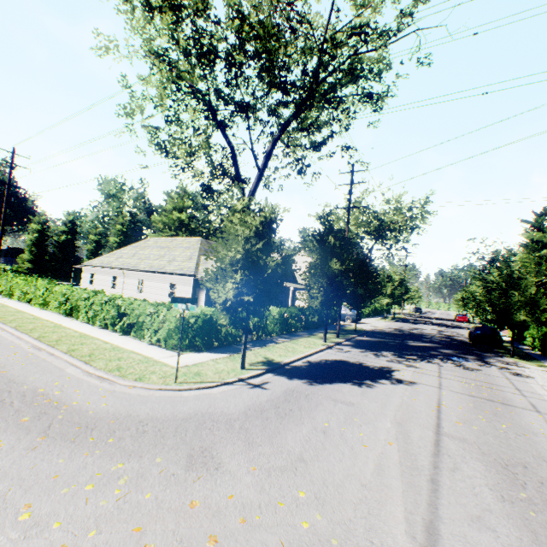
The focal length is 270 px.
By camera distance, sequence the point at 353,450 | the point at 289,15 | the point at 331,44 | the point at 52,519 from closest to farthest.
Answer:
the point at 52,519
the point at 353,450
the point at 289,15
the point at 331,44

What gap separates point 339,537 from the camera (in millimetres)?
3545

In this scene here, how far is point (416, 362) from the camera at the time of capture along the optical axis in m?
14.0

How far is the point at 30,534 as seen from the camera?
10.4ft

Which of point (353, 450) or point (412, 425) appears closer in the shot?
point (353, 450)

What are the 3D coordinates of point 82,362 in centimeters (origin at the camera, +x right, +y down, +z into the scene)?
(-613, 287, 878)

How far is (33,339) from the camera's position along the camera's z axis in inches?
426

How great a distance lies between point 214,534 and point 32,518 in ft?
7.38

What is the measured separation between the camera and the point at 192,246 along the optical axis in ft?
97.9

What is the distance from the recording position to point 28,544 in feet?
10.0

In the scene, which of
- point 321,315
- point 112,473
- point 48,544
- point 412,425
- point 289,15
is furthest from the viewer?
point 321,315

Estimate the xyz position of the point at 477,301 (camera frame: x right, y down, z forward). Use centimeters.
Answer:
(1937, 264, 2598)

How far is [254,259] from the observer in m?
9.00

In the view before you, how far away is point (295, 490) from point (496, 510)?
3.16m

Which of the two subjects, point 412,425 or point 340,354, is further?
point 340,354

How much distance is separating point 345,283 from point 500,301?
11910 millimetres

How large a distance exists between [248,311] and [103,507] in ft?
20.0

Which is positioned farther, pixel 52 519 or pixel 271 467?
pixel 271 467

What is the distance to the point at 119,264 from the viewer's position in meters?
31.0

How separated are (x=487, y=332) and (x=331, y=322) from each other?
12.0m

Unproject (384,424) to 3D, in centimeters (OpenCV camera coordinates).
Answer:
(277, 377, 684)

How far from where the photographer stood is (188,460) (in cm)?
473

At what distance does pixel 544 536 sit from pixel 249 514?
420 centimetres
